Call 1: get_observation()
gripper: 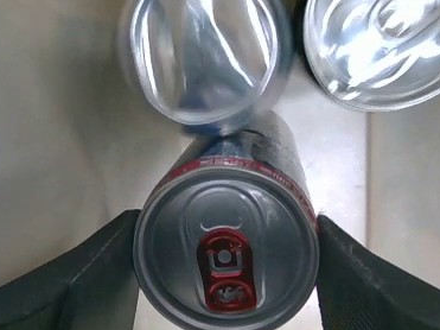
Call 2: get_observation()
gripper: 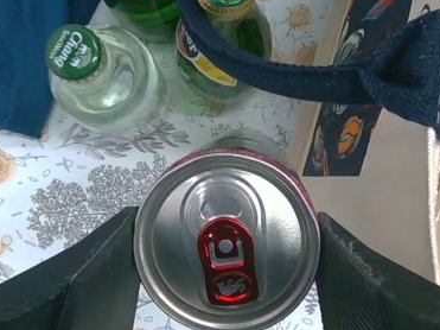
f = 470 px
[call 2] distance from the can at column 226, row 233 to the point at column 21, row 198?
31.1 centimeters
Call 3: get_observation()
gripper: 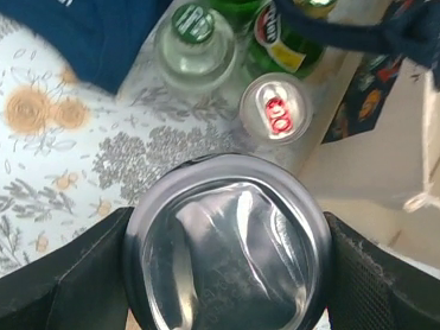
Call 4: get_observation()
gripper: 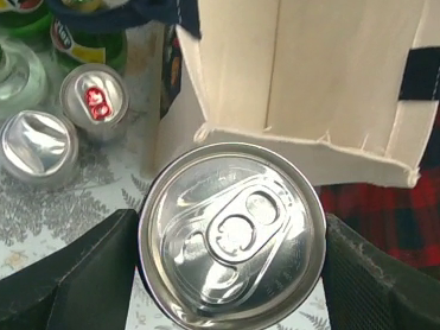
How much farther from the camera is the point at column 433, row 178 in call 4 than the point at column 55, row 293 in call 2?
42.4 centimeters
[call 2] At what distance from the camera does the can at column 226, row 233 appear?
12.4 centimeters
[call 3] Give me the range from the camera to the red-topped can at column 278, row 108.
33.1 centimeters
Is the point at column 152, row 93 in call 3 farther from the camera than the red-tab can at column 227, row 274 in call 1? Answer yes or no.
Yes
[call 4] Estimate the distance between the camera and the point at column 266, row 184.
13.1 centimeters
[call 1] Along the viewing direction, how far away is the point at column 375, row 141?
28.5 centimeters
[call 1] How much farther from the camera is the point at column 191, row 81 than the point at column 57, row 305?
6.4 centimeters
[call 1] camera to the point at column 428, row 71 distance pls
13.7 centimeters
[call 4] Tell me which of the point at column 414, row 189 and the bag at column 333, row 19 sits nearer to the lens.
The bag at column 333, row 19
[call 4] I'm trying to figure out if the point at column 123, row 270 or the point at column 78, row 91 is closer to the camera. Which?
The point at column 123, row 270
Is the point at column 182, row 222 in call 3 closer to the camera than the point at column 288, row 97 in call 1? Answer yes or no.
Yes
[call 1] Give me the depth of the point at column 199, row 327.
12.9 centimeters
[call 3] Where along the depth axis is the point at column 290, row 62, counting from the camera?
35.9 centimeters
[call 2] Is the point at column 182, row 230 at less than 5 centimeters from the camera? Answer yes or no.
No
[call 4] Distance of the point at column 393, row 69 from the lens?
32.8 centimeters
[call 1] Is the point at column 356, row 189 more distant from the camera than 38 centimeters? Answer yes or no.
No
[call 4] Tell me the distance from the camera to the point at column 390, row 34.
34.1 centimeters
